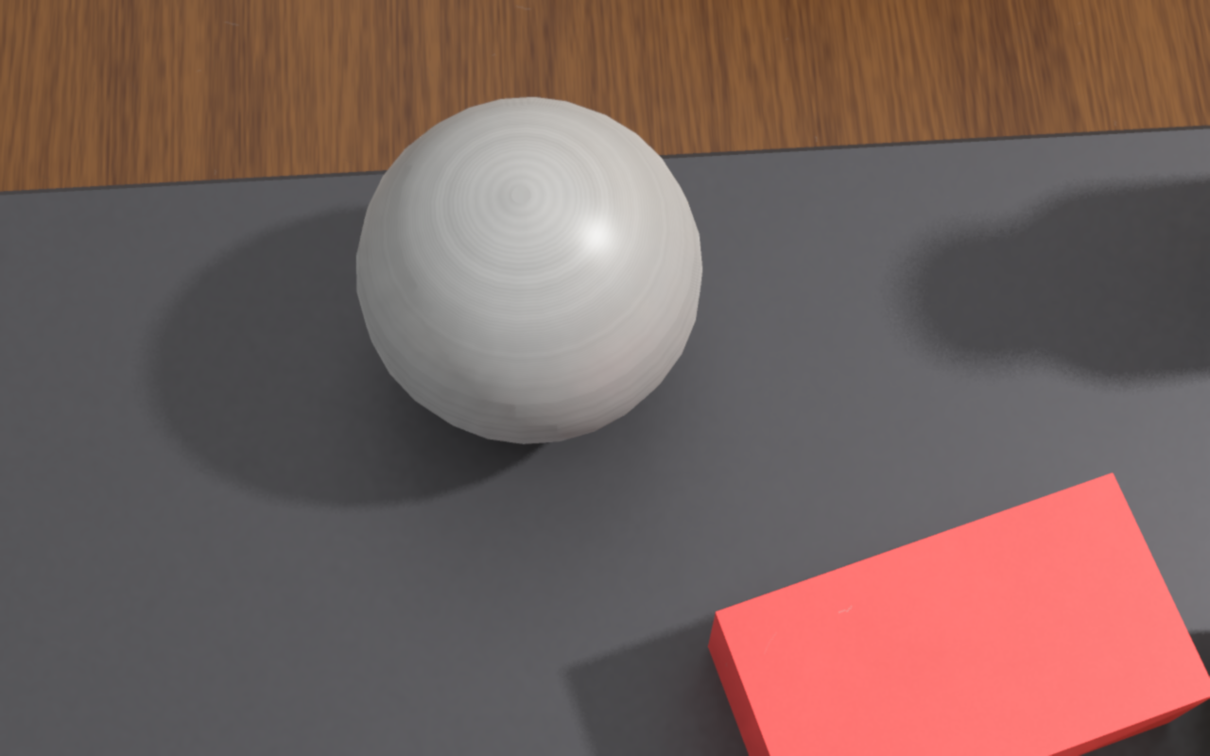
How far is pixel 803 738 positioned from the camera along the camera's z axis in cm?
32.3

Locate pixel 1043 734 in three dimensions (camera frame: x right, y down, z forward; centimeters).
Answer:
(7.8, 6.4, 32.3)

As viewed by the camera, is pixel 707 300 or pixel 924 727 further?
pixel 707 300

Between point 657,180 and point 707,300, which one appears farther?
point 707,300

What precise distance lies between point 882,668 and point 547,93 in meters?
1.072

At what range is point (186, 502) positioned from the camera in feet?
1.217

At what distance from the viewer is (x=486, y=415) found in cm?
33.5

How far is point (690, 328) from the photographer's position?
349mm

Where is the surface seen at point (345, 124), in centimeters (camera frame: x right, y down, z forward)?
(-19.4, -18.9, 135.3)

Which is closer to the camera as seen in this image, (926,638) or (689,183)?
(926,638)

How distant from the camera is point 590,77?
1.366 metres

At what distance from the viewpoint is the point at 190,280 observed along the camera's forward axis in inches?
15.28

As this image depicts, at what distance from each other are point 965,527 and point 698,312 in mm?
79

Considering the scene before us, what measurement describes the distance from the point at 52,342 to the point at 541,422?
116 mm

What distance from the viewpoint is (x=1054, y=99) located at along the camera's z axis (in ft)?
4.450

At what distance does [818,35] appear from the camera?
4.518 ft

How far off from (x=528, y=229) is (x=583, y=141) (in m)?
0.022
